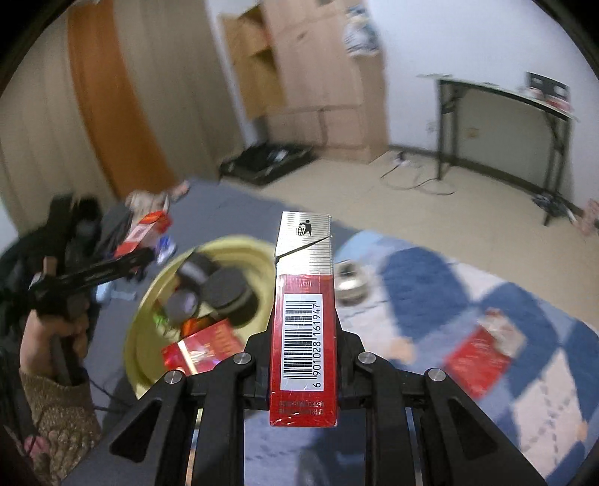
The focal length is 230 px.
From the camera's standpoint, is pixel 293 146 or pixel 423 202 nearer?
pixel 423 202

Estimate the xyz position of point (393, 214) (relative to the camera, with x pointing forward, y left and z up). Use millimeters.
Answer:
(1112, -473, 207)

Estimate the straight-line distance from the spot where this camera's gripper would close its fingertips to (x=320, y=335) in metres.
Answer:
0.04

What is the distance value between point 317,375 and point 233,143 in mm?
2307

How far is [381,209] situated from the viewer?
1159 mm

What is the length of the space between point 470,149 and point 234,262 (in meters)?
1.85

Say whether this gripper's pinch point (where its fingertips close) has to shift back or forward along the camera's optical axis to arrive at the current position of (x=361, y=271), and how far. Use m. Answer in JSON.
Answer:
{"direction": "forward", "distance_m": 0.117}

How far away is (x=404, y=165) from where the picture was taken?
150.4 centimetres

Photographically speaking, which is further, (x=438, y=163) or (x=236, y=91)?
(x=236, y=91)

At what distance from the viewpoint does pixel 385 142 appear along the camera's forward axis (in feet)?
5.56

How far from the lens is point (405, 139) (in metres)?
1.63

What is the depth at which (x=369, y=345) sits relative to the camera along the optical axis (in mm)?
208

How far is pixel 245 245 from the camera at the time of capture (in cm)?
33.4

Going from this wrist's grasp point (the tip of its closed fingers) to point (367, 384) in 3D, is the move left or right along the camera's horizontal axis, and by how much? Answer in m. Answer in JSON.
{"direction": "right", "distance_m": 0.022}

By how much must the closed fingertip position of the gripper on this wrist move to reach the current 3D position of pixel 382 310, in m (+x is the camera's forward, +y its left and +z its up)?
(0.103, -0.086, -0.024)

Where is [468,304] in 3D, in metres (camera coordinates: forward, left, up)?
(0.199, -0.183, -0.055)

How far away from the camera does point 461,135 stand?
1252 mm

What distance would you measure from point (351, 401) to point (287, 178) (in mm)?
1755

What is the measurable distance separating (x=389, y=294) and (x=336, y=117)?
166.9 cm

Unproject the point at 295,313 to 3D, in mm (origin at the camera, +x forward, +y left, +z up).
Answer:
(91, 2, -24)

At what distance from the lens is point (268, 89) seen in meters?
1.79

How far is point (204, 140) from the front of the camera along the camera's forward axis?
1.74 meters

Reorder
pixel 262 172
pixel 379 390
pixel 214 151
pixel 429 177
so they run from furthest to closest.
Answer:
pixel 214 151 > pixel 262 172 > pixel 429 177 > pixel 379 390

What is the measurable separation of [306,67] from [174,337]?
1.87 m

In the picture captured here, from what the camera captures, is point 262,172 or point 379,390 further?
point 262,172

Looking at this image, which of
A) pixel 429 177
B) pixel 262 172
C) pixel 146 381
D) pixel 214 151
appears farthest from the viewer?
pixel 214 151

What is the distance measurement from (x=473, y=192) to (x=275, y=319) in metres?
1.55
